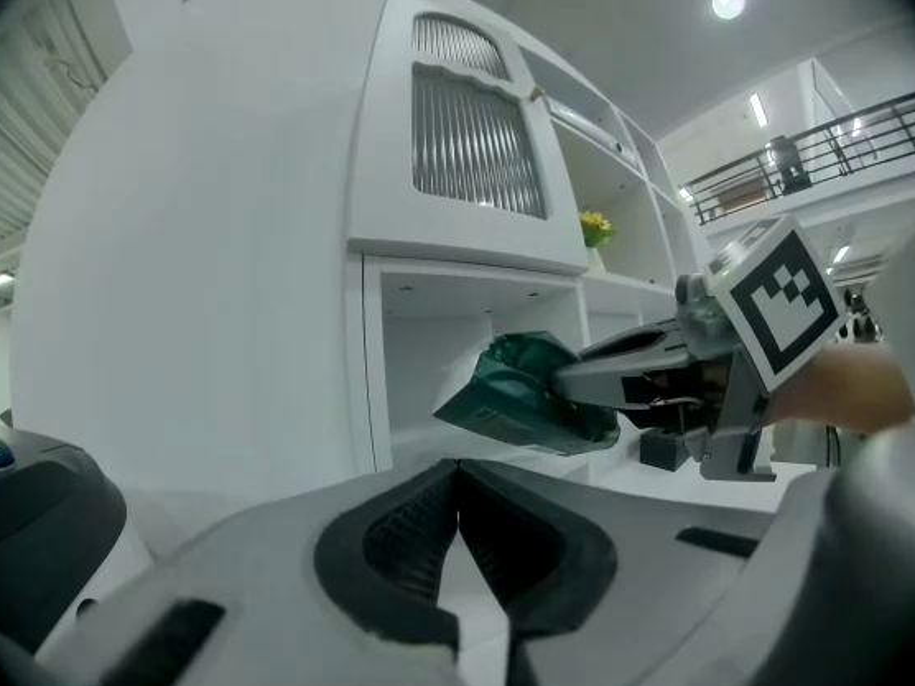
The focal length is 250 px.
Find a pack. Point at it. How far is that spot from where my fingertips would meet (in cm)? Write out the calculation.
Where the fingertips would meet: at (472, 453), depth ≈ 11.0 cm
Pack: at (520, 398), depth ≈ 17.4 cm
Ahead = object depth - fingertip depth = 17.4 - 11.0 = 6.4 cm
Right of the fingertips ≈ 4.0 cm
Down from the fingertips ≈ -1.0 cm
Distance = √(ahead² + right² + down²) = √(6.4² + 4.0² + (-1.0)²) = 7.6 cm
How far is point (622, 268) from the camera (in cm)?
60.4
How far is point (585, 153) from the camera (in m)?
0.435
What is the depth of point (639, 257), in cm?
55.7
